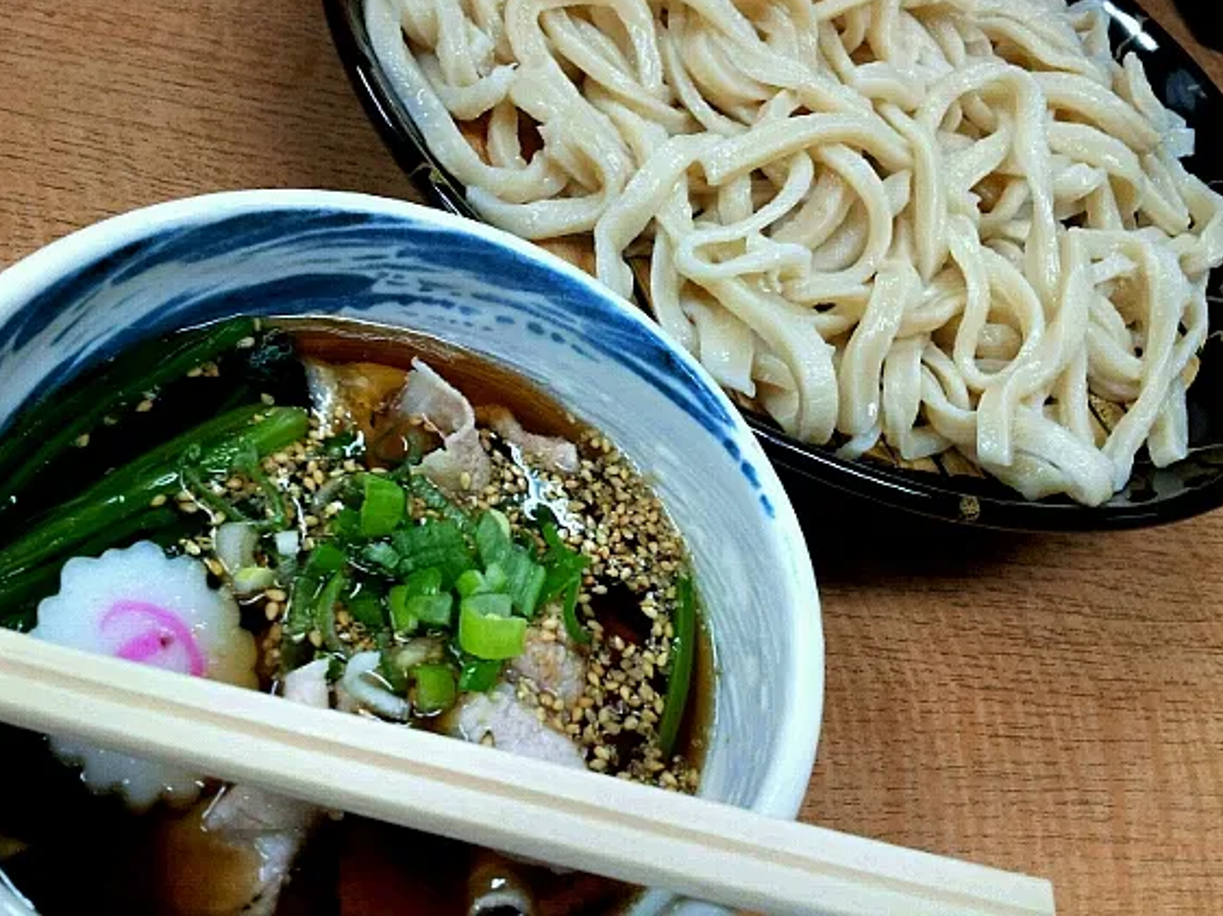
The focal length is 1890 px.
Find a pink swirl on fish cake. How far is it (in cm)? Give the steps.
Location: (155, 636)
Edge pixels: (105, 612), (205, 662)
Apparent size = sqrt((205 - 105)**2 + (662 - 612)**2) = 112 px
Actual size ~ 1.8 cm
Depth = focal length * actual size / apparent size = 1890 * 1.8 / 112 = 30.4 cm
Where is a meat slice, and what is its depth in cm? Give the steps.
Location: (510, 727)
Edge pixels: (453, 706), (586, 762)
Apparent size = sqrt((586 - 453)**2 + (762 - 706)**2) = 144 px
Actual size ~ 2.4 cm
Depth = focal length * actual size / apparent size = 1890 * 2.4 / 144 = 31.5 cm
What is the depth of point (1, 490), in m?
0.295
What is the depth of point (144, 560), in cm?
30.8
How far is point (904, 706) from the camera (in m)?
0.390
